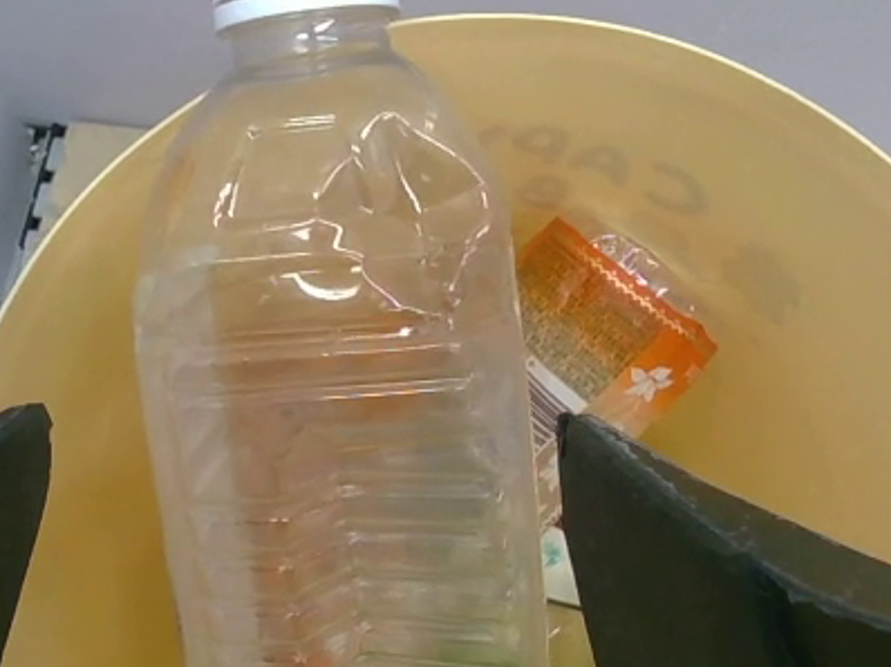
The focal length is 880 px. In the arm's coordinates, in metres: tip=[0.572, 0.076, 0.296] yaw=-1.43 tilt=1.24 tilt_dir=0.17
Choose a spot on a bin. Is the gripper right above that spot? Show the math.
Bin: pixel (867, 404)
Spot straight below the gripper: (308, 452)
Error right in the picture: about 0.142 m
Error up in the picture: about 0.025 m
Picture right, in the arm's axes = (cos(yaw), sin(yaw)) = (cos(-1.43), sin(-1.43)) = (0.140, -0.990)
Picture up, in the arm's axes = (-sin(yaw), cos(yaw)) = (0.990, 0.140)
Move = error right * picture right + error up * picture up = 0.142 * (0.140, -0.990) + 0.025 * (0.990, 0.140) = (0.045, -0.137) m
Target = tip + move = (0.572, 0.076) + (0.045, -0.137) = (0.617, -0.061) m
Length of the move = sqrt(0.045^2 + (-0.137)^2) = 0.144 m
Lined up (within 0.02 m)? 0.144 >= 0.02, so no
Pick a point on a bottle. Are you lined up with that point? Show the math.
Bottle: pixel (330, 336)
Spot straight below the gripper: (308, 452)
Error right in the picture: about 0.004 m
Error up in the picture: about 0.020 m
Picture right, in the arm's axes = (cos(yaw), sin(yaw)) = (cos(-1.43), sin(-1.43)) = (0.140, -0.990)
Picture up, in the arm's axes = (-sin(yaw), cos(yaw)) = (0.990, 0.140)
Move = error right * picture right + error up * picture up = 0.004 * (0.140, -0.990) + 0.020 * (0.990, 0.140) = (0.020, -0.001) m
Target = tip + move = (0.572, 0.076) + (0.020, -0.001) = (0.592, 0.075) m
Length of the move = sqrt(0.020^2 + (-0.001)^2) = 0.02002 m
Lined up (within 0.02 m)? 0.02002 >= 0.02, so no
